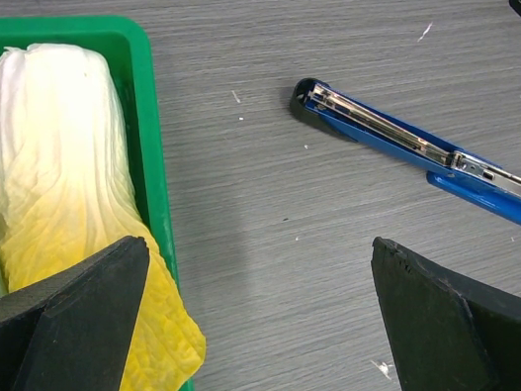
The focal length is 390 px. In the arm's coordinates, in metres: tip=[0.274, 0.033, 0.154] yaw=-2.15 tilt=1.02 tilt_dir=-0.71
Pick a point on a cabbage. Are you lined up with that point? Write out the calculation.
Cabbage: pixel (59, 178)
Spot straight below the gripper: (220, 248)
Offset right in the image ~ -0.089 m
Offset up in the image ~ 0.034 m
Image right, in the arm's axes = (cos(yaw), sin(yaw)) = (cos(-2.15), sin(-2.15)) = (-0.547, -0.837)
Image up, in the arm's axes = (-sin(yaw), cos(yaw)) = (0.837, -0.547)
Move = offset right * image right + offset up * image up = -0.089 * (-0.547, -0.837) + 0.034 * (0.837, -0.547) = (0.077, 0.056) m
Goal = tip + move = (0.274, 0.033) + (0.077, 0.056) = (0.351, 0.089) m
Distance to move = sqrt(0.077**2 + 0.056**2) = 0.095 m
Lined up (within 0.02 m)? 0.095 >= 0.02, so no
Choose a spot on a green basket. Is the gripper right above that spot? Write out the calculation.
Green basket: pixel (152, 138)
Spot straight below the gripper: (220, 248)
Offset right in the image ~ -0.046 m
Offset up in the image ~ 0.062 m
Image right, in the arm's axes = (cos(yaw), sin(yaw)) = (cos(-2.15), sin(-2.15)) = (-0.547, -0.837)
Image up, in the arm's axes = (-sin(yaw), cos(yaw)) = (0.837, -0.547)
Move = offset right * image right + offset up * image up = -0.046 * (-0.547, -0.837) + 0.062 * (0.837, -0.547) = (0.077, 0.005) m
Goal = tip + move = (0.274, 0.033) + (0.077, 0.005) = (0.351, 0.038) m
Distance to move = sqrt(0.077**2 + 0.005**2) = 0.077 m
Lined up (within 0.02 m)? 0.077 >= 0.02, so no
